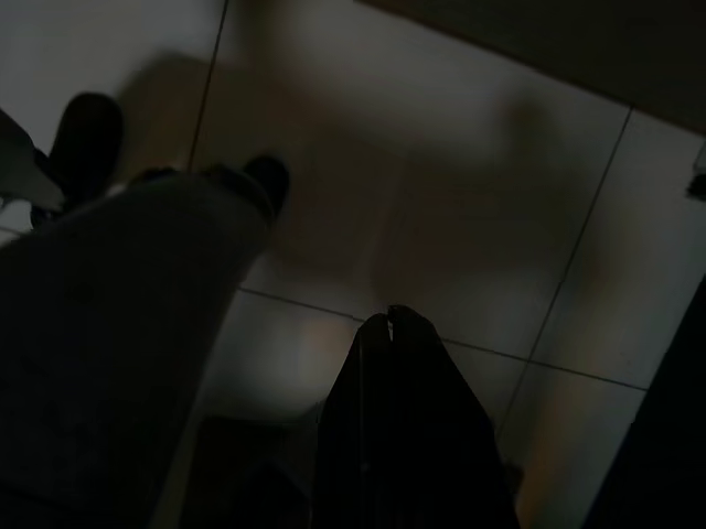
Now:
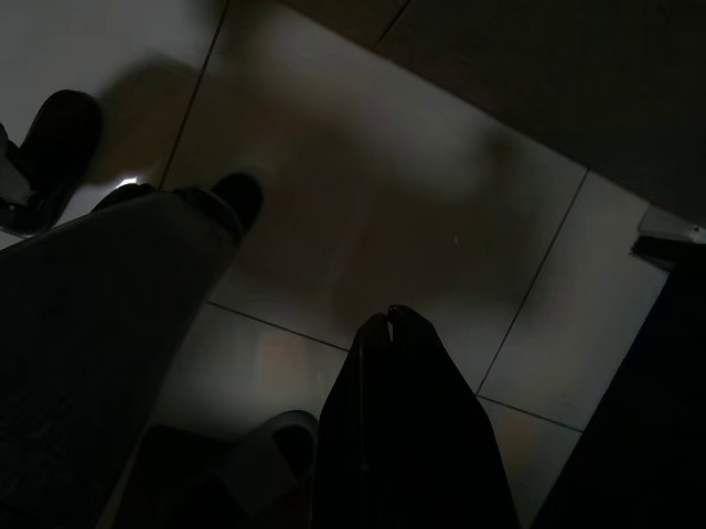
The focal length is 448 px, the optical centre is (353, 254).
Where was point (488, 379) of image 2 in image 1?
[539, 345]
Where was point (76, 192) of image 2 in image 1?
[107, 193]
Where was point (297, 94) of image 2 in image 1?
[312, 68]
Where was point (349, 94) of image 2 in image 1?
[365, 61]
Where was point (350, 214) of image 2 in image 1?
[379, 187]
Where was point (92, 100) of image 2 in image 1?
[111, 101]
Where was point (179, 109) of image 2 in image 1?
[195, 99]
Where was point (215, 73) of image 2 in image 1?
[227, 57]
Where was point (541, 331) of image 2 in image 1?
[592, 289]
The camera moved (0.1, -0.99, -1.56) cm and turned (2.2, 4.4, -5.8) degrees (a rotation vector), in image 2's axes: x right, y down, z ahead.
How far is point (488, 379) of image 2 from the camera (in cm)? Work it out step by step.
In image 1: (539, 345)
Lens distortion: small
Corrected for the turn = (539, 345) rotated by (-2.2, -4.4, 5.8) degrees = (491, 377)
Shift in x = 491 - 488 = 3 px, too small to triangulate
Depth: about 70.5 cm
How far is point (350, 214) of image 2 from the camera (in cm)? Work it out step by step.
In image 1: (379, 187)
Lens distortion: small
Corrected for the turn = (379, 187) rotated by (-2.2, -4.4, 5.8) degrees = (350, 206)
Shift in y = 206 - 214 = -8 px, too small to triangulate
Depth: about 61.3 cm
